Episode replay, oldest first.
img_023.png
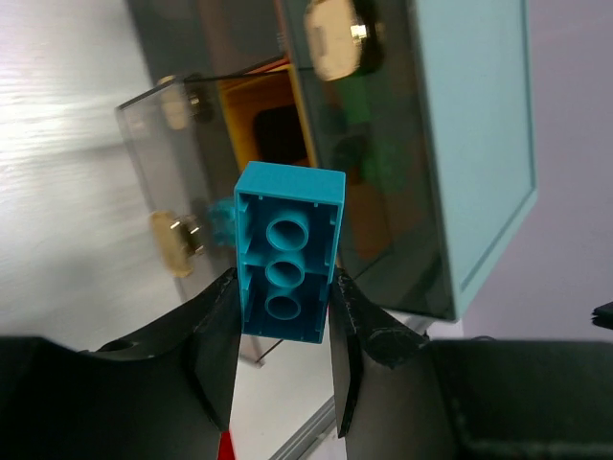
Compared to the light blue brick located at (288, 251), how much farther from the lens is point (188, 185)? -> 0.077 meters
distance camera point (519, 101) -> 0.331 meters
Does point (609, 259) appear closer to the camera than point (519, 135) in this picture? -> No
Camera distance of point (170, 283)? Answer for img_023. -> 0.338 meters
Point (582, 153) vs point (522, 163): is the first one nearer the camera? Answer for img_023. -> No
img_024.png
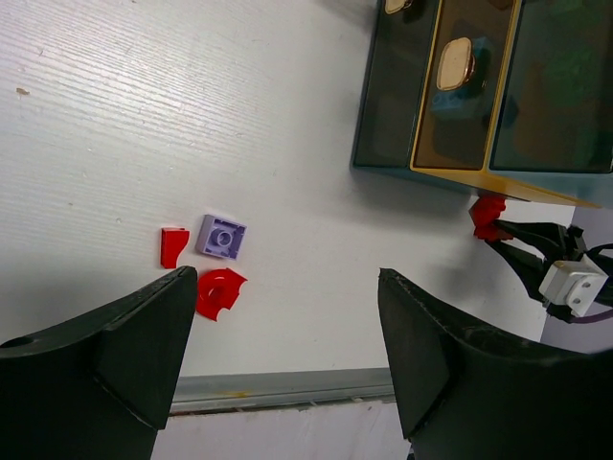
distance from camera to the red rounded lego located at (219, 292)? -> 0.337 meters
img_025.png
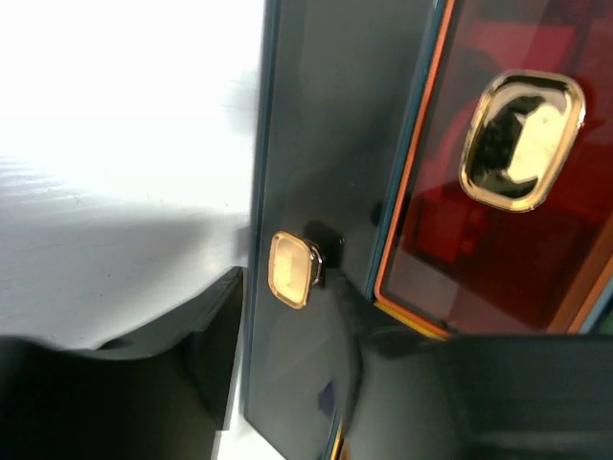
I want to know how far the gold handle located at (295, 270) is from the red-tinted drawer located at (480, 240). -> 0.085 meters
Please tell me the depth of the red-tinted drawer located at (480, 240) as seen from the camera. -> 0.135 meters
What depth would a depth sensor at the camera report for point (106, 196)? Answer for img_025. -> 0.148 meters
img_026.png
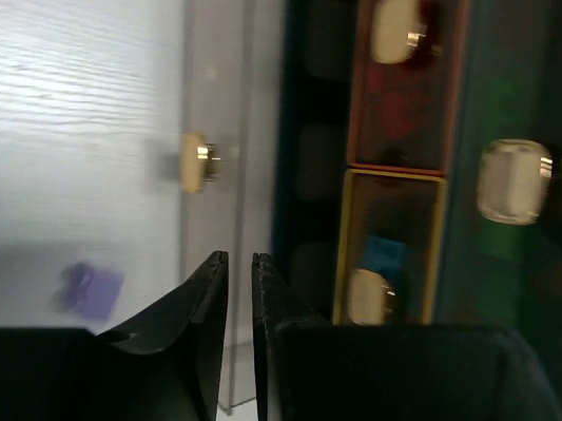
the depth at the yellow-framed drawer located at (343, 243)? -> 0.297 meters
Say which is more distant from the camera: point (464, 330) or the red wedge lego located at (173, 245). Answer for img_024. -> The red wedge lego located at (173, 245)
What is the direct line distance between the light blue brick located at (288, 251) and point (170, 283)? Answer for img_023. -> 0.249 meters
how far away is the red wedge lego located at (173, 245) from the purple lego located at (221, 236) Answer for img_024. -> 0.042 meters
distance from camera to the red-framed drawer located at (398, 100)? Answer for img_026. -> 0.260 meters
